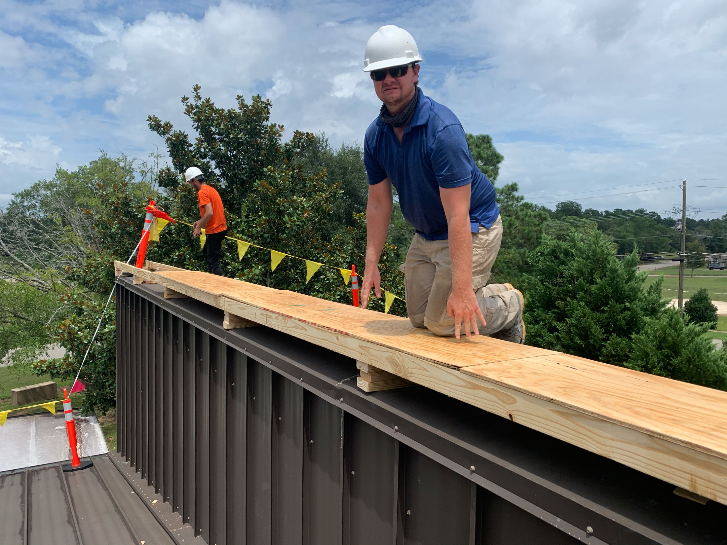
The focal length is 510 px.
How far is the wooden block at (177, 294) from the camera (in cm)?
543.8
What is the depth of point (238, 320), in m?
3.859
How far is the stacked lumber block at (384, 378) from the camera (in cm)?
226.0
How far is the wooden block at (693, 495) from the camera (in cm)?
117.4
